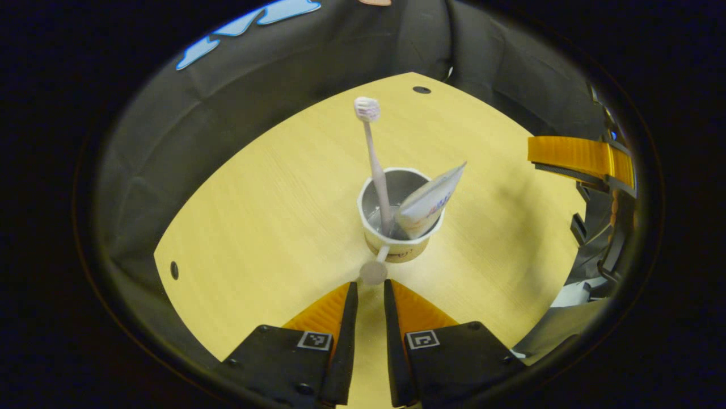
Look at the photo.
Operator: How far does the spot at pixel (254, 136) lie from the point of view of this shot?
A. 9 cm
B. 25 cm
C. 41 cm
D. 15 cm
Robot: C. 41 cm
Operator: Work out how far the spot at pixel (303, 272) is from the camera's viewpoint.
A. 11 cm
B. 24 cm
C. 50 cm
Robot: B. 24 cm
Operator: Could you work out the distance between the spot at pixel (303, 272) and the spot at pixel (463, 125)?
A. 45 cm
B. 30 cm
Robot: A. 45 cm
Operator: Is the spot at pixel (463, 125) more in the foreground than the spot at pixel (347, 86)?
A. Yes
B. No
Robot: A. Yes
Operator: Where along the depth axis is the spot at pixel (327, 240), counting from the camera?
A. 25 cm
B. 12 cm
C. 18 cm
Robot: A. 25 cm
Operator: Distance of the spot at pixel (484, 197) from the lens?
A. 26 cm
B. 16 cm
C. 10 cm
D. 6 cm
Robot: A. 26 cm
